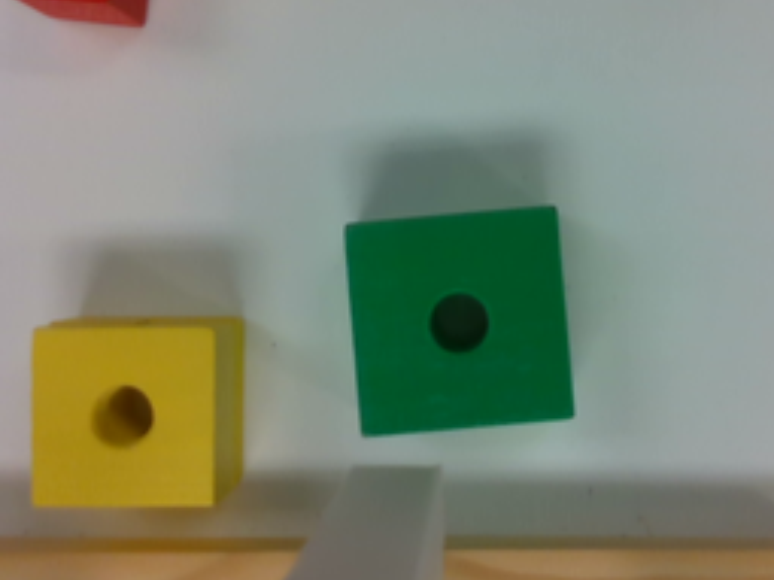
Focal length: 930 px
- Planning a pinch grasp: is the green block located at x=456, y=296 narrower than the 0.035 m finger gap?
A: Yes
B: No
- B
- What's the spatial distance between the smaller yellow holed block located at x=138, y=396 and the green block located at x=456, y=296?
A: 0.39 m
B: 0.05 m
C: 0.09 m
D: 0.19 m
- C
